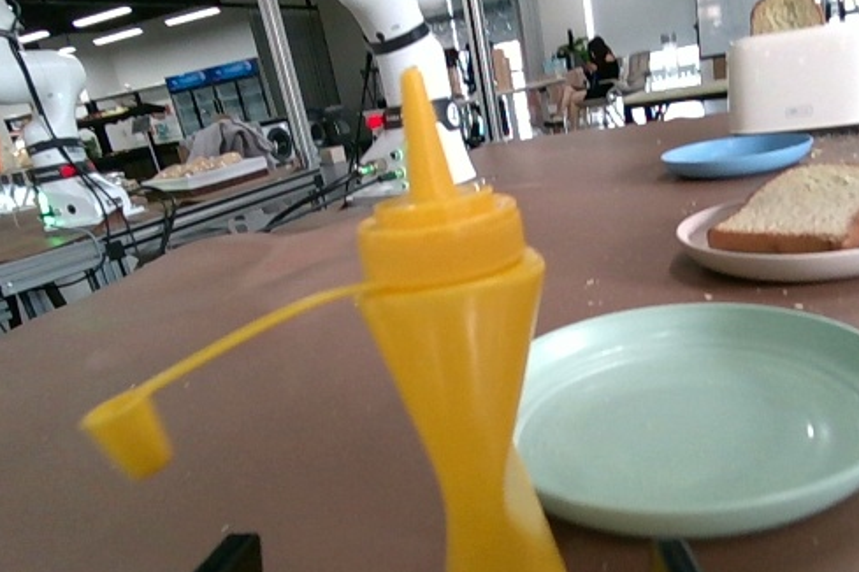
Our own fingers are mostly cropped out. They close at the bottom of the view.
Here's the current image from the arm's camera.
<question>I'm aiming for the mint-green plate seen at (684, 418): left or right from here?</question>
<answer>right</answer>
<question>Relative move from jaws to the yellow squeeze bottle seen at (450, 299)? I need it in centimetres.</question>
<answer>0.1 cm left / 6.4 cm up / 1.8 cm back</answer>
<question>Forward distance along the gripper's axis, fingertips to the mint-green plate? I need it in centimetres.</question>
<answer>16.2 cm</answer>
